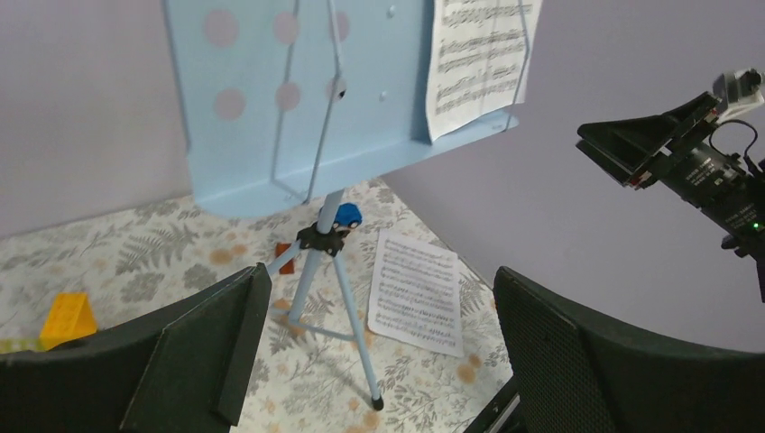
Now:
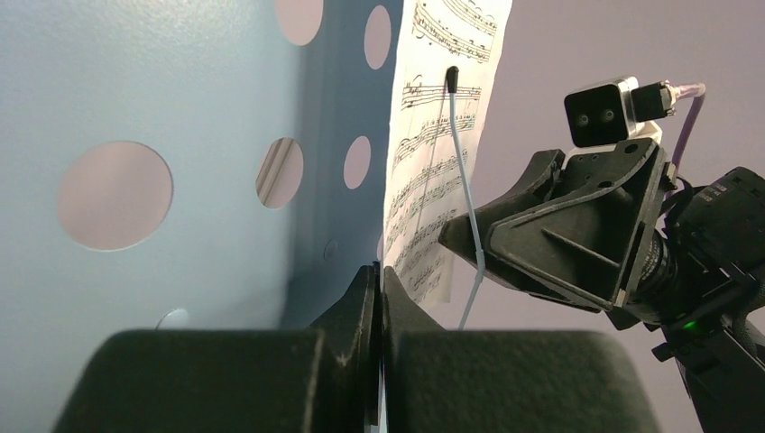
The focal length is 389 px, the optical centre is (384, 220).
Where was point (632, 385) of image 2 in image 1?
on the gripper
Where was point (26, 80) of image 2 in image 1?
out of view
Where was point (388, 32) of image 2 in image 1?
out of view
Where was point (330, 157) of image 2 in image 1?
out of view
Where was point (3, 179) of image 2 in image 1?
out of view
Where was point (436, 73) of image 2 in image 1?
out of view
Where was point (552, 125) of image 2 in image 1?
out of view
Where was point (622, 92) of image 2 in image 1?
out of view
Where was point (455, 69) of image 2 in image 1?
out of view
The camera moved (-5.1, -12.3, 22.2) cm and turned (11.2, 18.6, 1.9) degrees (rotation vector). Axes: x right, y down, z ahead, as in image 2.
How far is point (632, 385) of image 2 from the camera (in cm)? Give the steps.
Same point in image 1: it moves with the camera, so can't triangulate
Depth ≈ 3.1 cm
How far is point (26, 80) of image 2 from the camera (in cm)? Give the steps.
Same point in image 1: out of view, so can't triangulate
Depth ≈ 5.1 cm
